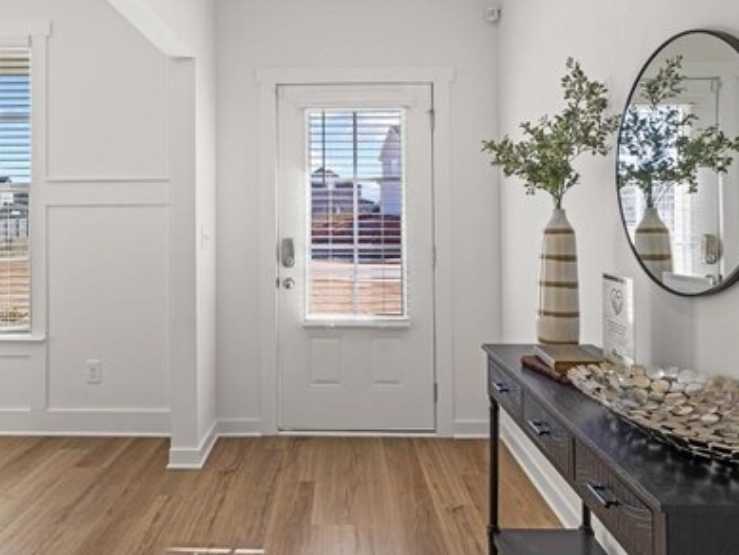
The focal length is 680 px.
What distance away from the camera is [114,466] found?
3.61 metres

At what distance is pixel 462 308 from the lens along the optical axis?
13.3 ft

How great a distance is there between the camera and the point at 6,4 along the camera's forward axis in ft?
13.8

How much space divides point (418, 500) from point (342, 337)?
1.30m

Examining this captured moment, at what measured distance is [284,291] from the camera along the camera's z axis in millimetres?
4075

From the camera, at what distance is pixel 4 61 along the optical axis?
4240mm

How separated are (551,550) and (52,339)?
3.24 metres

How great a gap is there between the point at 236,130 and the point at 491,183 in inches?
61.2

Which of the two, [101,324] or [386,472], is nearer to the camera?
[386,472]

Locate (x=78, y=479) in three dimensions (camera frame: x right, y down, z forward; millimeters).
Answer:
(-1438, 1006, 3405)

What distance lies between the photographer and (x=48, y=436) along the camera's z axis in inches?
164

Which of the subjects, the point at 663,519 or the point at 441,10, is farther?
the point at 441,10

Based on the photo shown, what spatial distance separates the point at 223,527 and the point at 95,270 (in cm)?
202

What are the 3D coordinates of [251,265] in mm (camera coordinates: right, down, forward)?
(-698, -72, 4071)

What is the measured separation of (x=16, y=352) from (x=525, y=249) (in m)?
3.10

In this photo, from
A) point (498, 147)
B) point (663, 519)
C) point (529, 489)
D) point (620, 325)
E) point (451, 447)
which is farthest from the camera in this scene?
point (451, 447)

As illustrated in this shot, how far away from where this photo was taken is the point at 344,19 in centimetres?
406

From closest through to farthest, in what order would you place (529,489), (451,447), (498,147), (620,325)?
1. (620,325)
2. (498,147)
3. (529,489)
4. (451,447)

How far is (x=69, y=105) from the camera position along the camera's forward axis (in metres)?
4.16

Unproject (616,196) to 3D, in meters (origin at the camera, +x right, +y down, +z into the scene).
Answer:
(0.83, -0.27, 2.24)

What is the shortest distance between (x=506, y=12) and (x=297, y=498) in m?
2.86

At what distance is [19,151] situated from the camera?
4.24 metres

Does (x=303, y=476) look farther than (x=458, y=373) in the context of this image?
No
